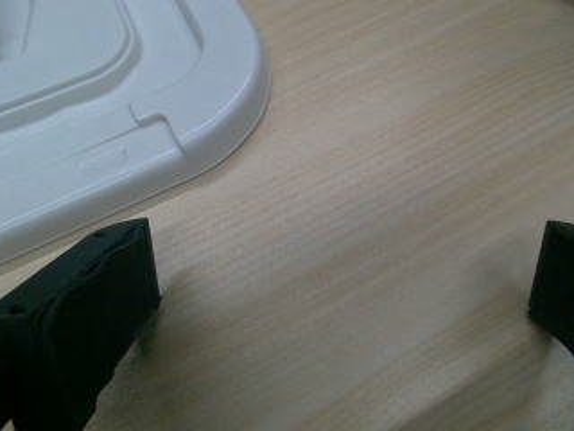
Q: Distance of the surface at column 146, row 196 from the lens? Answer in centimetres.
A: 12 cm
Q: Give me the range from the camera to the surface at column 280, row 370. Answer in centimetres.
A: 10 cm
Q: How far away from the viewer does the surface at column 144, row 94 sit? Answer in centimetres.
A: 13 cm
